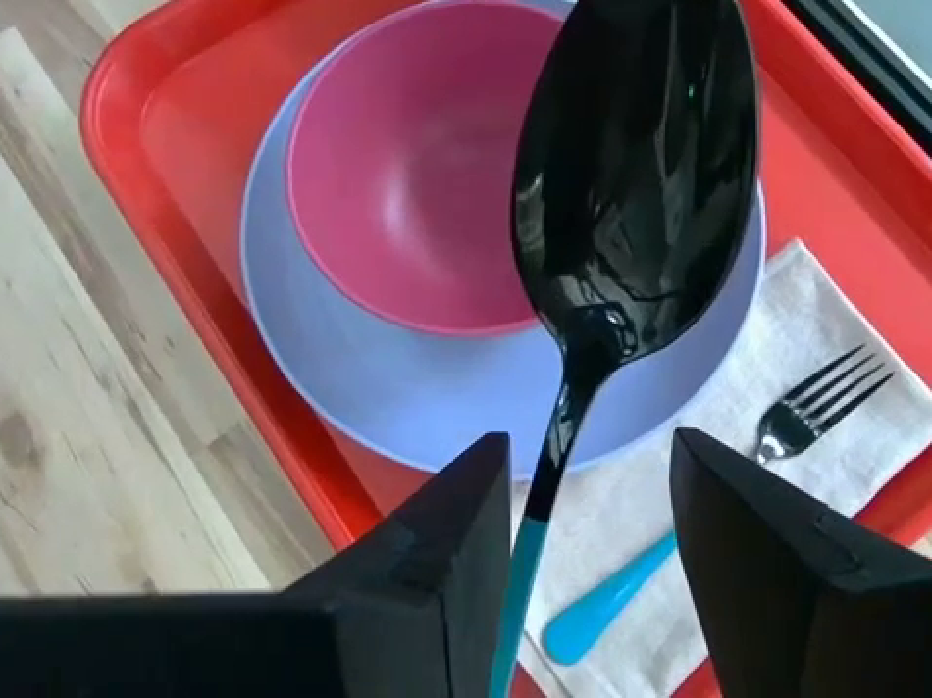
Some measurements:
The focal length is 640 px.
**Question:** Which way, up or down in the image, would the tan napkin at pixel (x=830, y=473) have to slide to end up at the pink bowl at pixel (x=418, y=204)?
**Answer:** Up.

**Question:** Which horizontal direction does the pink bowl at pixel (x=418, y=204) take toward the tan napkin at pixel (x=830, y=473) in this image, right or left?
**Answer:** Right.

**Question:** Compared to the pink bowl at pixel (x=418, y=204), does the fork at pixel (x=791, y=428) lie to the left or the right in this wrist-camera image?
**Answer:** Right.

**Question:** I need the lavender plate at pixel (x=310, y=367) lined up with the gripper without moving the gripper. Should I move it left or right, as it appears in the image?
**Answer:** Right.

